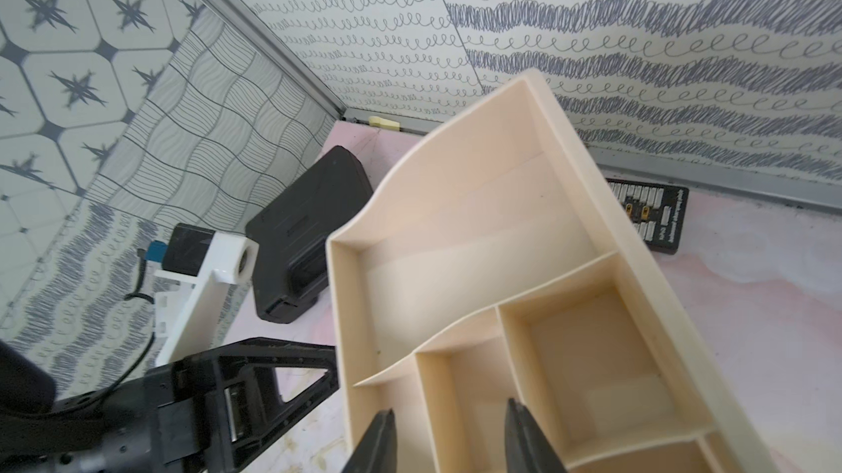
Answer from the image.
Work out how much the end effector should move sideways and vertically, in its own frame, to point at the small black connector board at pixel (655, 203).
22.3 centimeters right and 4.4 centimeters down.
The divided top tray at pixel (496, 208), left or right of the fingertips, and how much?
2.8 centimeters right.
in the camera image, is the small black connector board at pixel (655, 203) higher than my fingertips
Yes.
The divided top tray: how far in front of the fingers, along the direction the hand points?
12.1 centimeters.
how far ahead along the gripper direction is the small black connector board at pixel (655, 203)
27.7 centimeters.
